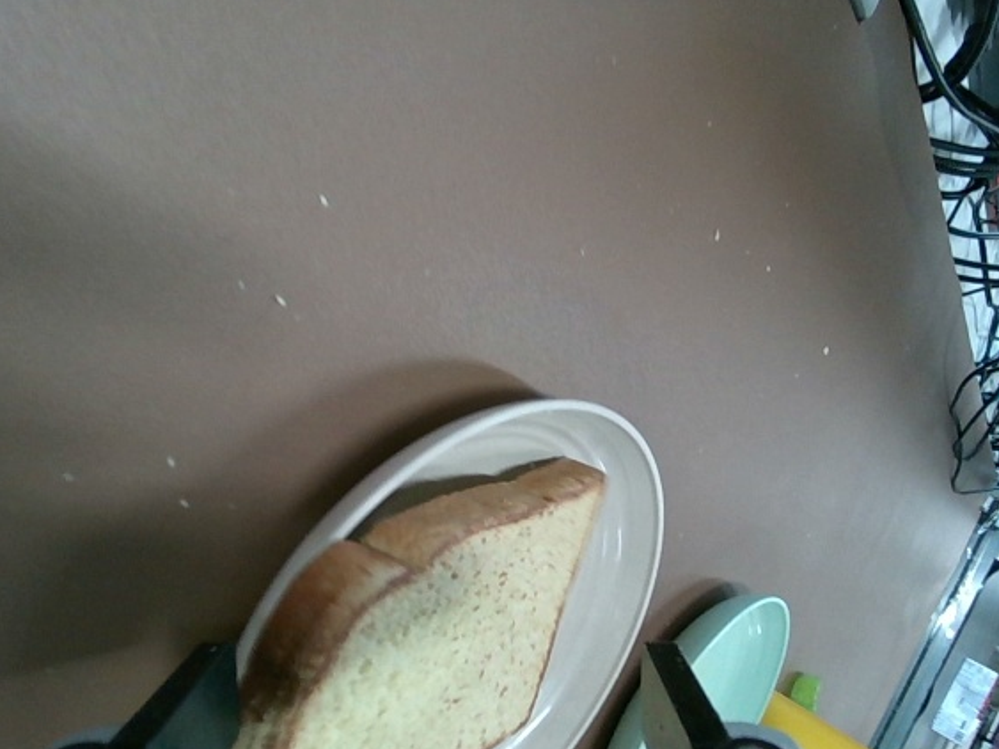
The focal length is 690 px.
Prompt: How much approach distance remains between the fingertips and the slice @ (398, 662)? No need to be exact. Tell me briefly.
Response: 16 mm.

Prompt: how much to nudge the hand left or right for the plate @ (598, 588)
No need to be exact. Tell me briefly.
Response: Roughly 59 mm right for the plate @ (598, 588).

Prompt: I'd like the distance from the camera to the plate @ (598, 588). No need to be exact. Tell me briefly.
Response: Maybe 297 mm.

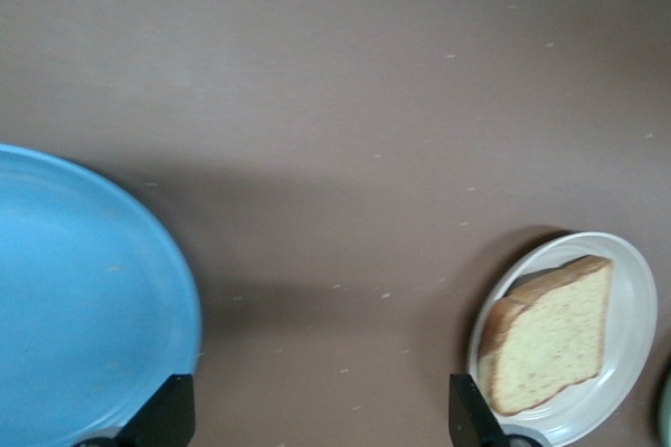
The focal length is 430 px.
Prompt: How much approach distance remains between the fingertips and the slice @ (544, 331)? No need to be exact. Tell me briefly.
Response: 164 mm.

Prompt: how much to nudge the hand left or right for the plate @ (94, 308)
No need to be exact. Tell me briefly.
Response: Roughly 137 mm left for the plate @ (94, 308).

Prompt: I'd like the distance from the camera to the plate @ (94, 308). No need to be exact. Tell me briefly.
Response: Maybe 246 mm.

